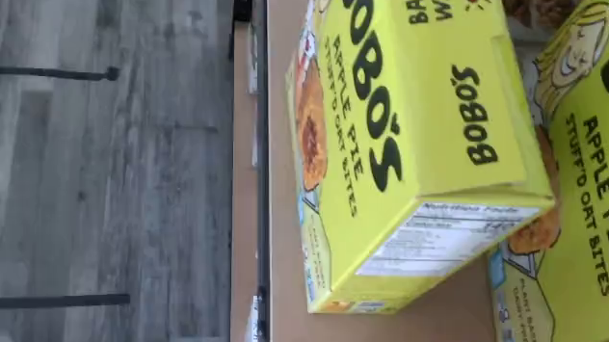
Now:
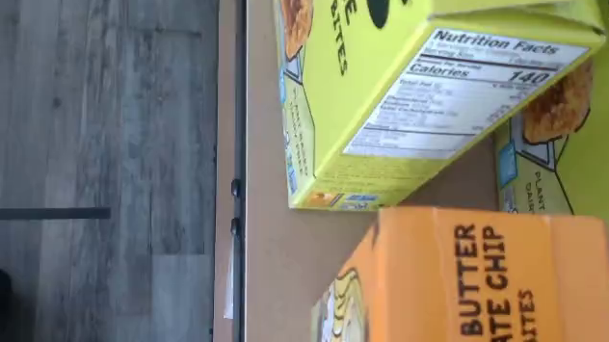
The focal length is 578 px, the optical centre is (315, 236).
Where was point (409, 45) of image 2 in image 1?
[404, 210]
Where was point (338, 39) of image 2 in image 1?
[349, 189]
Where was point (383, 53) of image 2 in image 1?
[385, 210]
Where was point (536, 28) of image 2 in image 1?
[498, 198]
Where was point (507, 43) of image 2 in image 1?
[477, 208]
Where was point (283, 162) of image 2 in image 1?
[302, 273]
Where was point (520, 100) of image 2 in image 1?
[495, 239]
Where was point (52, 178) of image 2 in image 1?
[76, 267]
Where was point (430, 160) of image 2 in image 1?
[427, 277]
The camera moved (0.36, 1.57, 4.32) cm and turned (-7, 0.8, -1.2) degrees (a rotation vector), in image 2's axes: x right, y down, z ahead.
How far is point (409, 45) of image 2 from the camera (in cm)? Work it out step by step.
Same point in image 1: (404, 210)
Lens distortion: small
Corrected for the turn = (404, 210) rotated by (7, -0.8, 1.2) degrees = (398, 140)
Disparity in y = 140 - 45 = 95 px
Pixels from centre = 140 - 236 = -96 px
Depth = (focal length × move down - pixels from centre × move ahead) / disparity = (578 × 1.57 - (-96) × 4.32) / 95 = (907.46 - (-414.72)) / 95 = 1322.18 / 95 = 13.9 cm
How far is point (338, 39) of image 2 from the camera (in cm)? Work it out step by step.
Same point in image 1: (349, 189)
Lens distortion: small
Corrected for the turn = (349, 189) rotated by (7, -0.8, 1.2) degrees = (343, 118)
Disparity in y = 118 - 39 = 79 px
Pixels from centre = 118 - 236 = -118 px
Depth = (focal length × move down - pixels from centre × move ahead) / disparity = (578 × 1.57 - (-118) × 4.32) / 79 = (907.46 - (-509.76)) / 79 = 1417.22 / 79 = 17.9 cm
